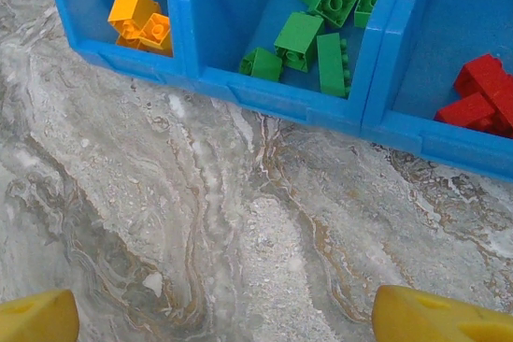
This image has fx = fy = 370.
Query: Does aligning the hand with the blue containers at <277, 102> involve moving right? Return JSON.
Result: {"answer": true}
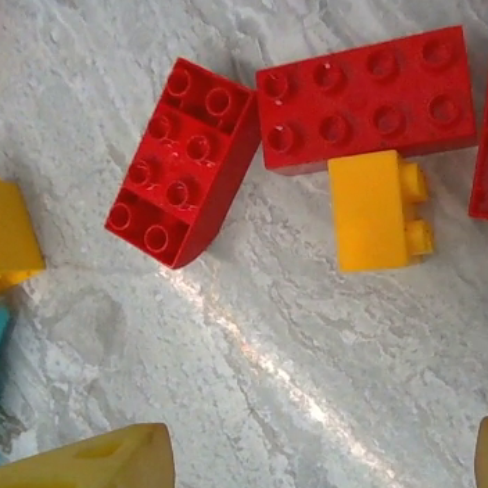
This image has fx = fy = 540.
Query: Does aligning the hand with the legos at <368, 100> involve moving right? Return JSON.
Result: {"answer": true}
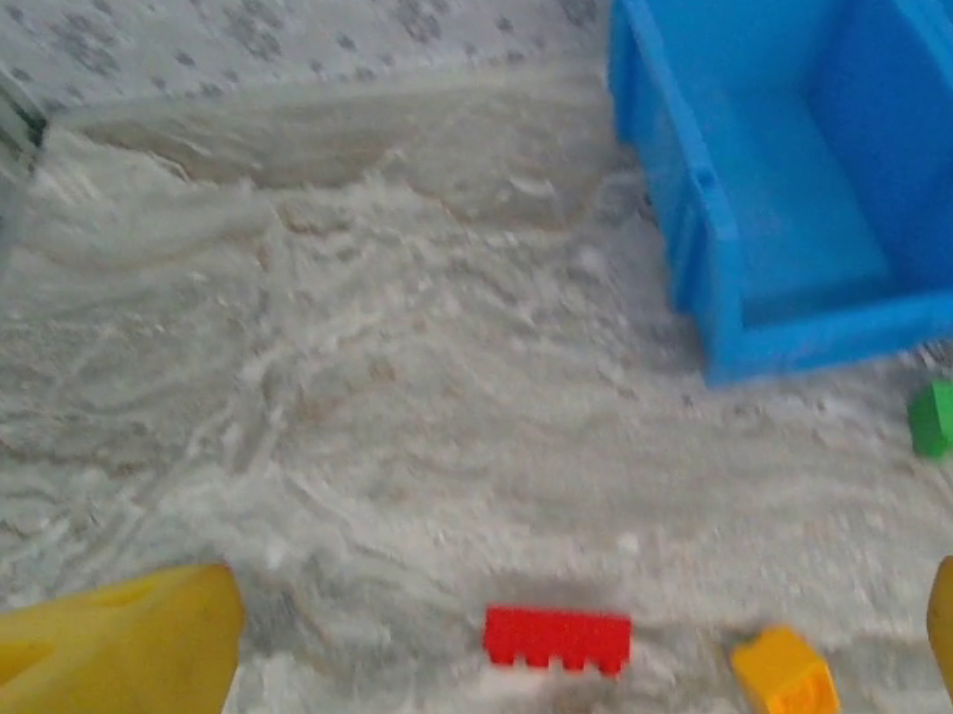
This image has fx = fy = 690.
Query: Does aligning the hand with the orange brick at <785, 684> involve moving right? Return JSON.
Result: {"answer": true}
